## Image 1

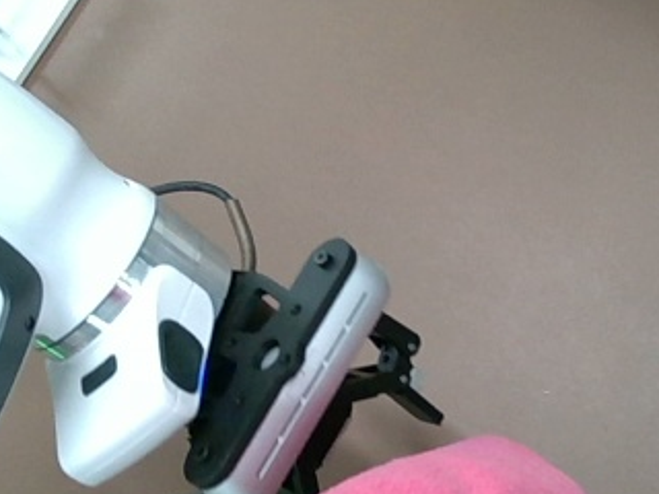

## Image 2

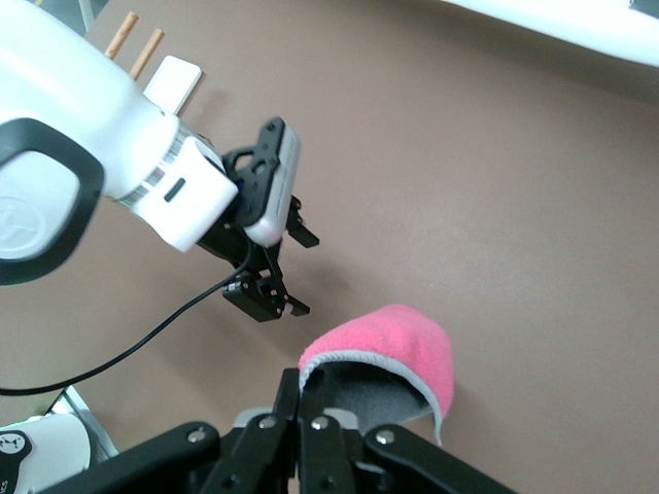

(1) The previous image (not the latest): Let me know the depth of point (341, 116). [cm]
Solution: About 69.2 centimetres.
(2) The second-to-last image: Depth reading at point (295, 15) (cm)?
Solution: About 74.4 centimetres.
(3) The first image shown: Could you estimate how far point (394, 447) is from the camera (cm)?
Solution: About 58.1 centimetres.
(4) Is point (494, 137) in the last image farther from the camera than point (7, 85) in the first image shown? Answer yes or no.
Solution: Yes.
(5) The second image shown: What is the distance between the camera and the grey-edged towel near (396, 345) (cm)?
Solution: About 16.4 centimetres.
